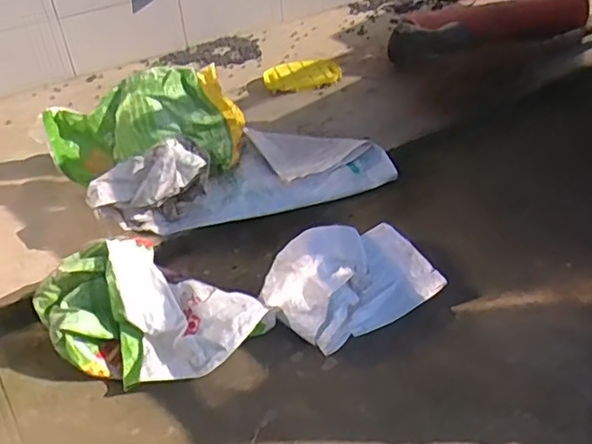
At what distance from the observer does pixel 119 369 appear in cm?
163.7

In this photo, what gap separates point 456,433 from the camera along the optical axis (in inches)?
58.95

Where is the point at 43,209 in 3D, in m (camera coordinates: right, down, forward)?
(-0.931, -0.047, 2.236)

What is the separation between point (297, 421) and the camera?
1535 millimetres

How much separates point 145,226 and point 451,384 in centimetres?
109.5

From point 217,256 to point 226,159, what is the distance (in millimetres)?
370

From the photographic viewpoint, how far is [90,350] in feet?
5.363

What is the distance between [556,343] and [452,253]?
0.494 m

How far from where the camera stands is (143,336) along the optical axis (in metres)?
1.645

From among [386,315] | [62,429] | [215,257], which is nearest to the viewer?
[62,429]

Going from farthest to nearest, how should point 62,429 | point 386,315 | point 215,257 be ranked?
point 215,257
point 386,315
point 62,429

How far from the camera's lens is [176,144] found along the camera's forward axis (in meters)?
1.961

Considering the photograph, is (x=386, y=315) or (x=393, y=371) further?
(x=386, y=315)

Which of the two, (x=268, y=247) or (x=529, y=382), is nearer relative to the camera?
(x=529, y=382)

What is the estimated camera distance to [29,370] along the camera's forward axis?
5.637ft

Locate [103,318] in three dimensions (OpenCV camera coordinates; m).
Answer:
(-0.535, 0.269, 1.680)

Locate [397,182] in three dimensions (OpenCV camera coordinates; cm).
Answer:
(39.4, -15.5, 230.4)

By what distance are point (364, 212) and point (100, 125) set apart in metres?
0.990

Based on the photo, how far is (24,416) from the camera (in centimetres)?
157.0

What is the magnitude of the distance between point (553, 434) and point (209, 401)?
923 mm

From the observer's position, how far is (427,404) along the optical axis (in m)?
1.550

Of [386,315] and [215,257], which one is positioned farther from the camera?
[215,257]

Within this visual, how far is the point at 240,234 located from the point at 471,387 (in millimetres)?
954
